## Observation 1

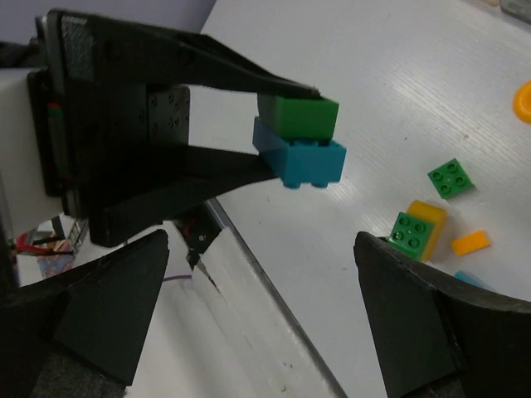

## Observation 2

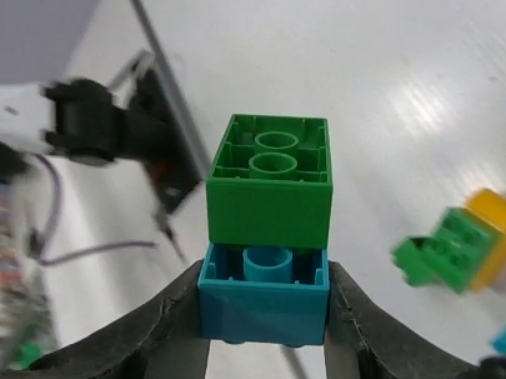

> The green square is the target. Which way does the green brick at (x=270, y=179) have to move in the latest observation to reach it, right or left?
right
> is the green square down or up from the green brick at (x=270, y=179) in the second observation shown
down
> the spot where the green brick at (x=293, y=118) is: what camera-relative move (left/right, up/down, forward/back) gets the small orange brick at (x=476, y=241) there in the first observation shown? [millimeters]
195 to the left, 84 up and 160 back
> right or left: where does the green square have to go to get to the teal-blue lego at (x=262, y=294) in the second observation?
left
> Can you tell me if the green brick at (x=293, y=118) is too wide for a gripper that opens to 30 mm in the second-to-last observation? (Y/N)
N
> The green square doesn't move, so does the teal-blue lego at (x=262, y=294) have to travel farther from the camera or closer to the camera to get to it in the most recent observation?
farther
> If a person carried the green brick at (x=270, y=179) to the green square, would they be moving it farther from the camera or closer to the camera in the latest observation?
farther
